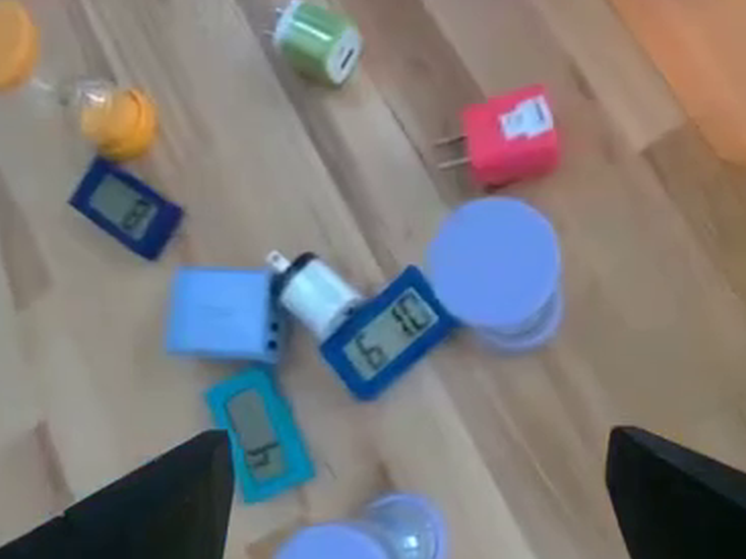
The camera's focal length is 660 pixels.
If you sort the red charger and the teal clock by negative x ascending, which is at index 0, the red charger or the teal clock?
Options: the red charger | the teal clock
the red charger
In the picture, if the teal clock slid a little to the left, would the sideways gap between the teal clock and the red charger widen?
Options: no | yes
yes
